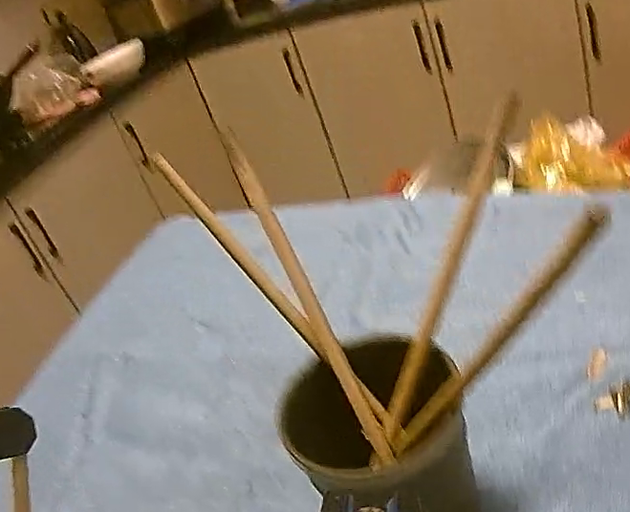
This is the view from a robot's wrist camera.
> Is it the spot at (x=567, y=74) or the spot at (x=278, y=505) that's farther from the camera?
spot at (x=567, y=74)
> Is it the spot at (x=117, y=171) or the spot at (x=114, y=405) that's farther from the camera?
spot at (x=117, y=171)
> Is it the spot at (x=181, y=290) or the spot at (x=284, y=487) that's farther from the camera?
spot at (x=181, y=290)
> Looking at this photo, what's the depth of the spot at (x=416, y=382) (cm)? Leave out the unit.
25.8
